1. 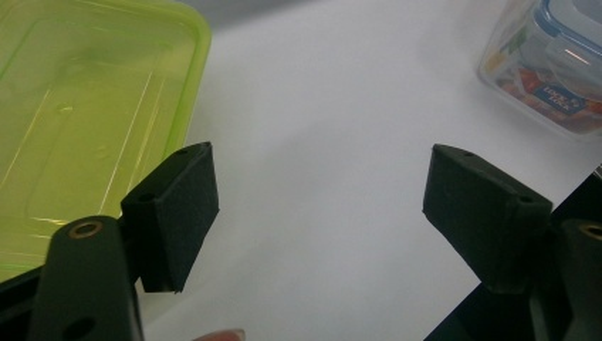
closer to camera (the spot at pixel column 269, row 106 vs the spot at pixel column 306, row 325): The spot at pixel column 306, row 325.
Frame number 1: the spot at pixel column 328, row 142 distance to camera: 21.3 centimeters.
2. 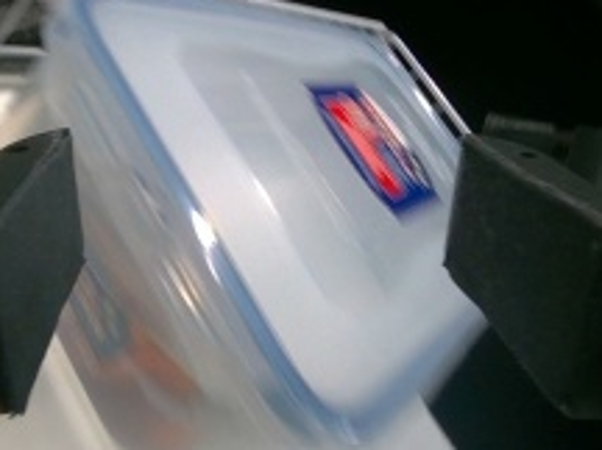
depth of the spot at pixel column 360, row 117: 21.3 centimeters.
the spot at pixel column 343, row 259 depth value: 15.0 centimeters.
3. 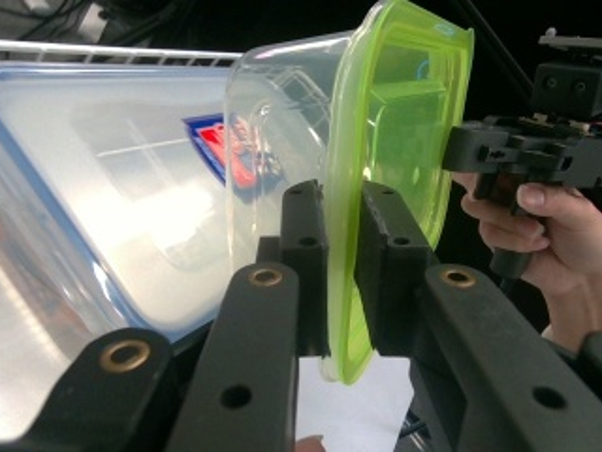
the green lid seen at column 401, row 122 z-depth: 19.9 centimeters.
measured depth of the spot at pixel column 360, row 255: 10.3 centimeters.
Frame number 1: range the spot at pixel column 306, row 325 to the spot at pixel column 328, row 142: 11.5 centimeters.
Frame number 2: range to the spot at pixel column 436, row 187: 23.4 centimeters.
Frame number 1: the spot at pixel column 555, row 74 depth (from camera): 23.0 centimeters.
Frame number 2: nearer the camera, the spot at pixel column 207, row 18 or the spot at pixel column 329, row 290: The spot at pixel column 329, row 290.
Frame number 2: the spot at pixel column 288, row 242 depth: 13.2 centimeters.
